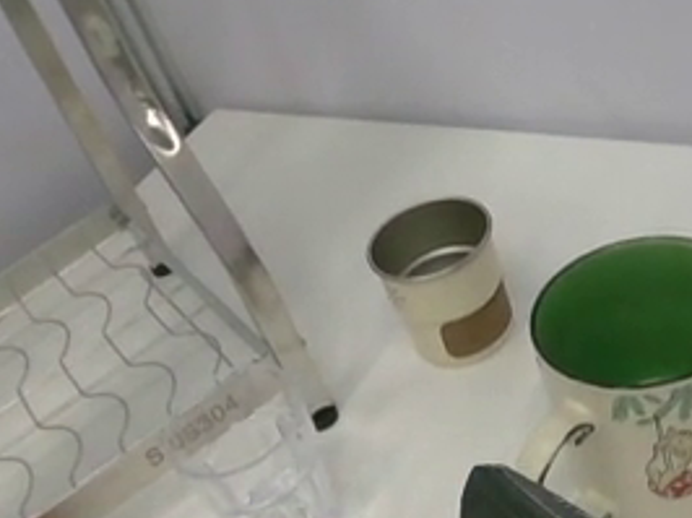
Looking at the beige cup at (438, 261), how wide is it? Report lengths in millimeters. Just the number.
66
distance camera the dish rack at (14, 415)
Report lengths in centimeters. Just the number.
72.9
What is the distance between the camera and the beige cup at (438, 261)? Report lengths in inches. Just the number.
25.6
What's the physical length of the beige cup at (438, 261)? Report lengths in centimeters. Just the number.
10.2
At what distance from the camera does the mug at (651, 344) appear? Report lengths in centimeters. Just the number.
53.5
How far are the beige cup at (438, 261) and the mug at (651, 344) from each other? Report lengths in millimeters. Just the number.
153
